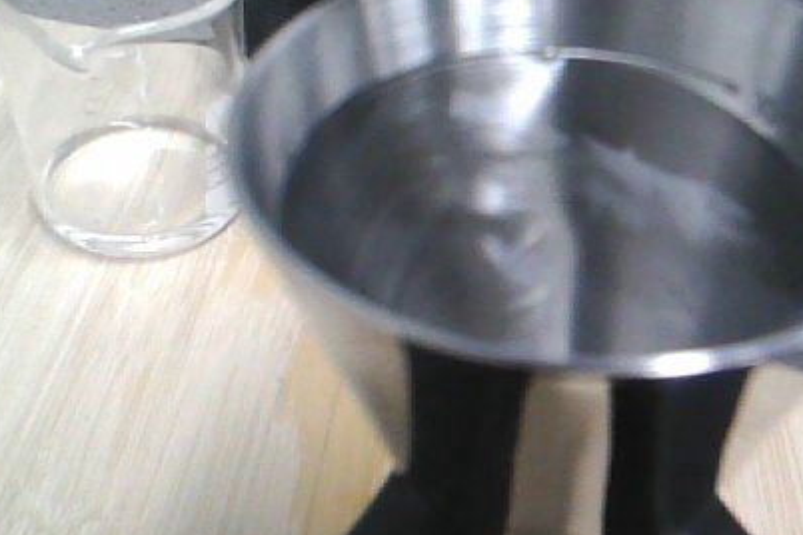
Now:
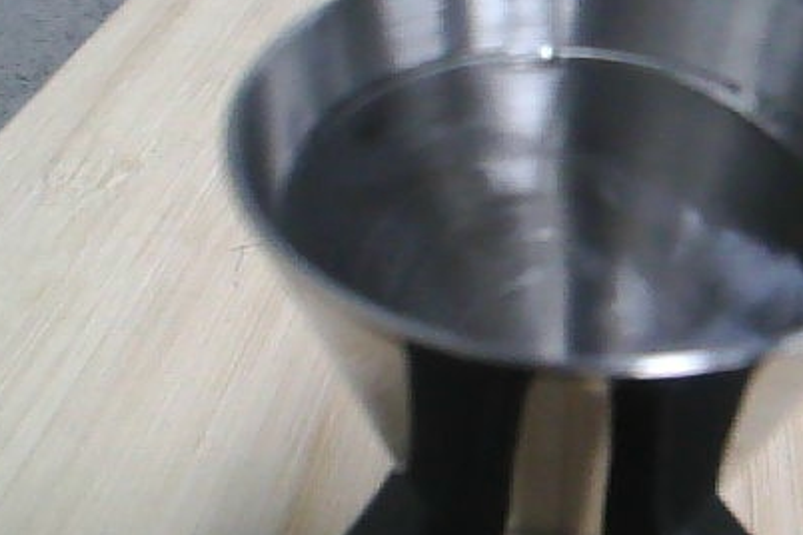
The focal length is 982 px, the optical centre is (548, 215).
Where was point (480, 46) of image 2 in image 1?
moved
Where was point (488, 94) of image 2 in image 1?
moved
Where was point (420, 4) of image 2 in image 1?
moved
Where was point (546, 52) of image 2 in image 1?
moved
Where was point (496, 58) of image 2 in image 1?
moved
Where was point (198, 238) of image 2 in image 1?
out of view
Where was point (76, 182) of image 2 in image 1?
out of view
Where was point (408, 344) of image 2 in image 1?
on the gripper
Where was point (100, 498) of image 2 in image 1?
out of view
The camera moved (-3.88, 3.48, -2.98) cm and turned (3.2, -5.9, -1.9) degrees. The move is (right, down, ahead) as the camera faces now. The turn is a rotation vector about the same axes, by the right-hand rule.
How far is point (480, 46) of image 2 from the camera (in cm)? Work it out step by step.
In image 1: it moved, so can't triangulate
Estimated depth ≈ 10.5 cm
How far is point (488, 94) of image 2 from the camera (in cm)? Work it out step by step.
In image 1: it moved, so can't triangulate
Estimated depth ≈ 10.6 cm
